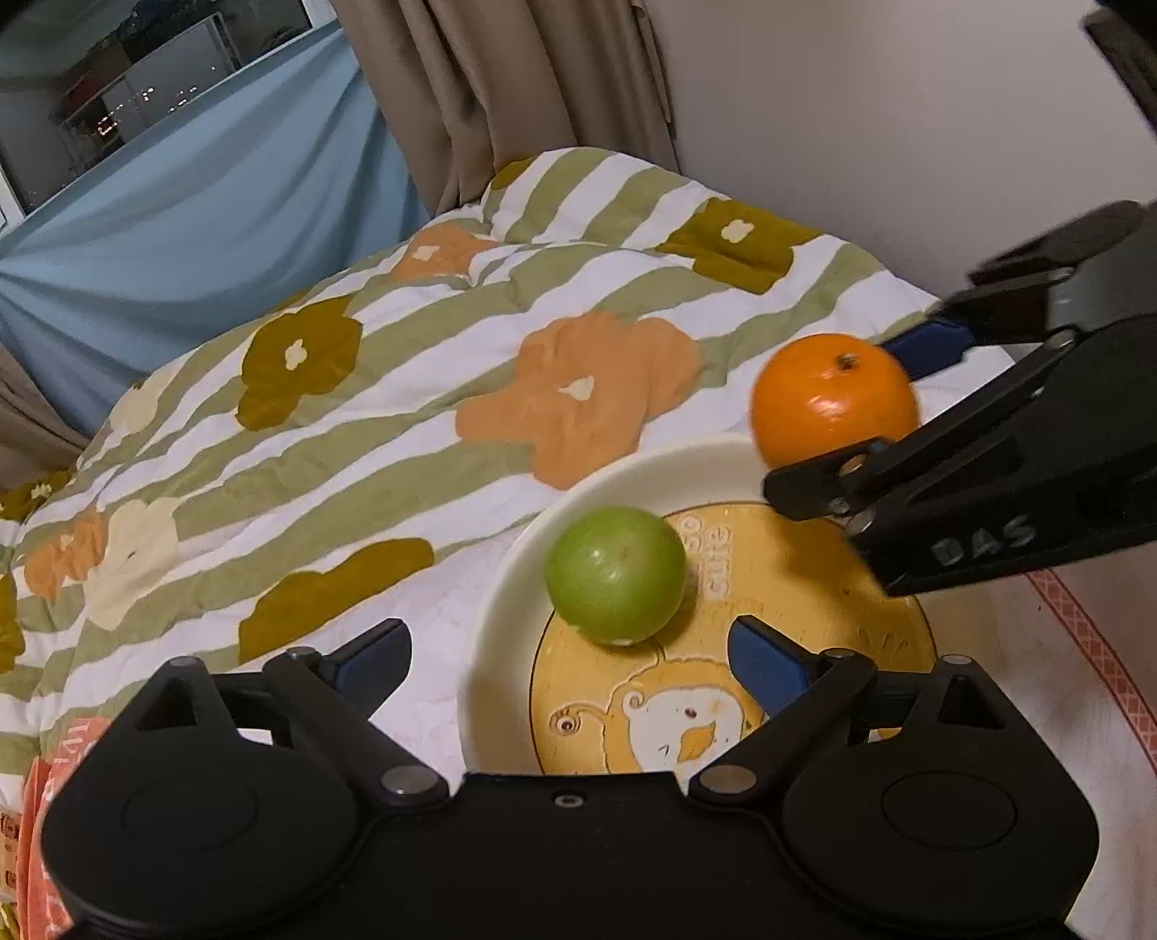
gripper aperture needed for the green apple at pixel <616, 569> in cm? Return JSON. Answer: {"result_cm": 5.1}
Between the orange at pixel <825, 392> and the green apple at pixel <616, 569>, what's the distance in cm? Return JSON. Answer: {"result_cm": 9.3}
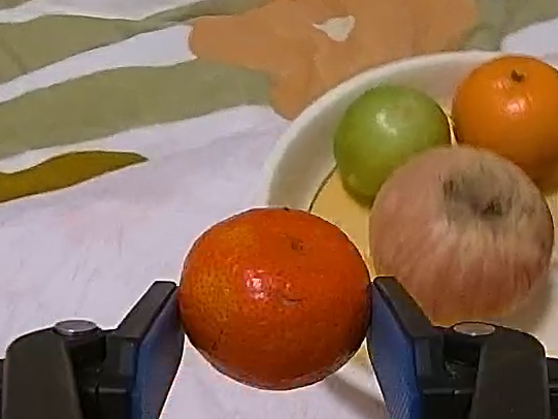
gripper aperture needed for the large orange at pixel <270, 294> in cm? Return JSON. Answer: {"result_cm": 3.5}
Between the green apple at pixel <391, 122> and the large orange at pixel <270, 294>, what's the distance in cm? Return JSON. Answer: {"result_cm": 21.3}
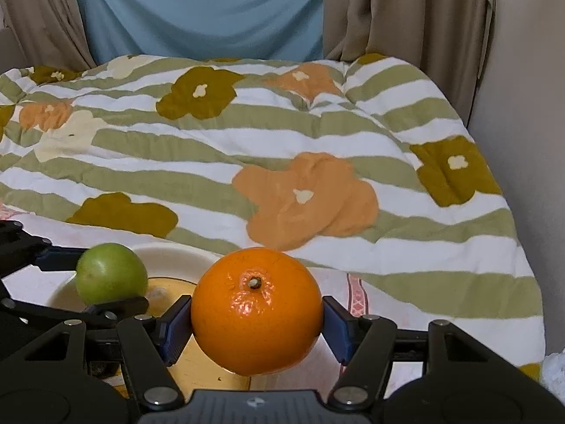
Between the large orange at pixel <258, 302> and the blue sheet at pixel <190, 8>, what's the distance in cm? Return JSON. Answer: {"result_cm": 147.3}
